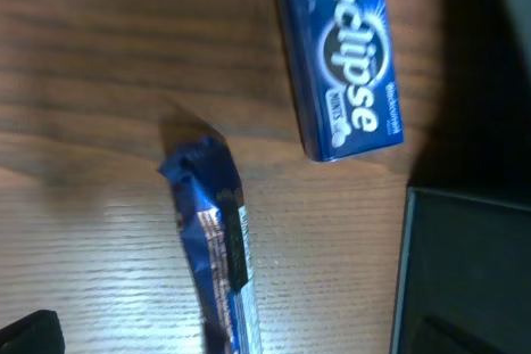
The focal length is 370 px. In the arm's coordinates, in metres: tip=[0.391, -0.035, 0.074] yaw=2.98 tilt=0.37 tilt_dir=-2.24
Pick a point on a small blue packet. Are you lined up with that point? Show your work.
Small blue packet: at (199, 167)
Going straight down, the gripper lands at: (207, 270)
Offset right in the picture ≈ -0.002 m
Offset up in the picture ≈ 0.040 m
Picture right, in the arm's axes = (cos(yaw), sin(yaw)) = (cos(2.98), sin(2.98)) = (-0.987, 0.161)
Picture up, in the arm's axes = (-sin(yaw), cos(yaw)) = (-0.161, -0.987)
Move = offset right × picture right + offset up × picture up = -0.002 × (-0.987, 0.161) + 0.040 × (-0.161, -0.987) = (-0.004, -0.040) m
Target = tip + move = (0.391, -0.035) + (-0.004, -0.040) = (0.387, -0.075) m
Length of the move = √((-0.004)² + (-0.040)²) = 0.040 m
Lined up (within 0.02 m)? 0.040 ≥ 0.02, so no
